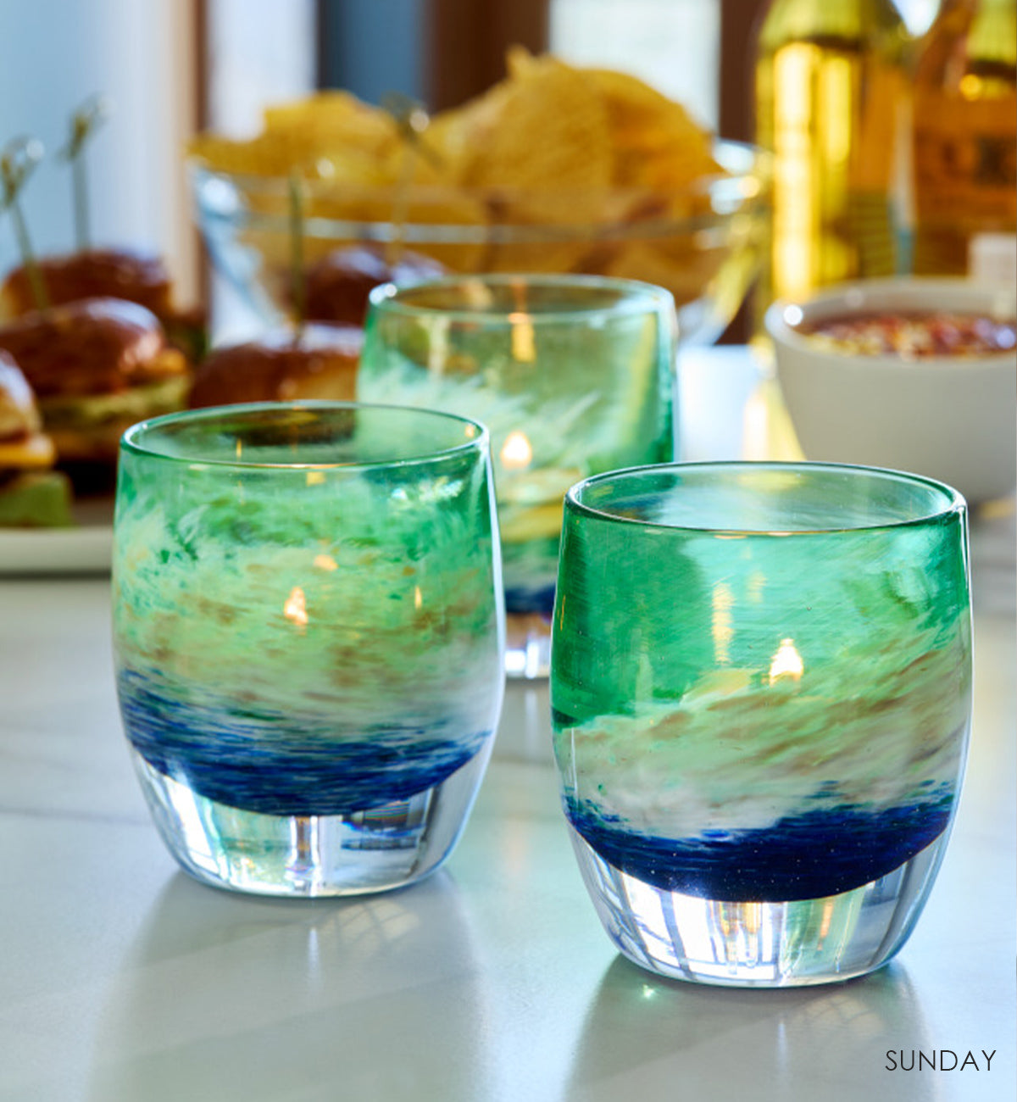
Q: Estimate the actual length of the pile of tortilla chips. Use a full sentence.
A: Judging from the image, the pile of tortilla chips is about 210mm long.
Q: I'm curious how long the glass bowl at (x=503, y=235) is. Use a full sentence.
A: The longest measurement of the glass bowl at (x=503, y=235) is around 227mm.
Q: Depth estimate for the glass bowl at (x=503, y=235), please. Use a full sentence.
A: Judging by eye, the glass bowl at (x=503, y=235) is 1075mm from the camera.
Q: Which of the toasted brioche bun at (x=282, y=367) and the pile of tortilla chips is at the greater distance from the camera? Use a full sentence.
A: Depth comparison of the toasted brioche bun at (x=282, y=367) and the pile of tortilla chips: the farther is the pile of tortilla chips.
